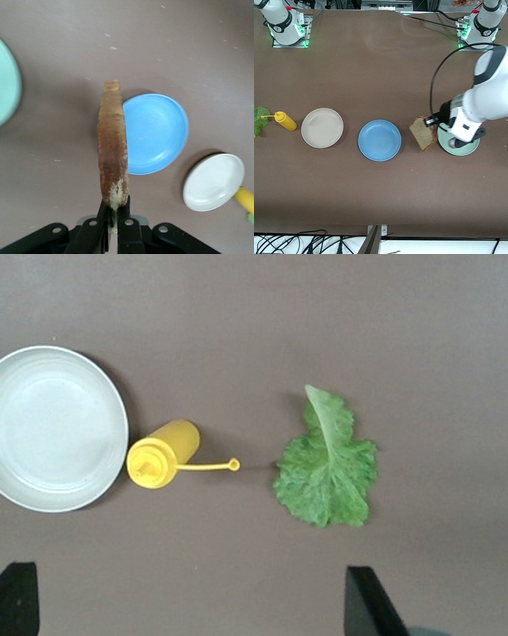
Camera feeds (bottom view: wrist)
Distance the end effector must still advance to come level with the lettuce leaf @ (327, 465)?
[A] 0.20 metres
[B] 0.89 metres
[C] 0.09 metres
[D] 0.42 metres
D
Sideways move to line up with the lettuce leaf @ (327, 465), please.
[A] right: 0.12 metres
[B] left: 0.12 metres
A
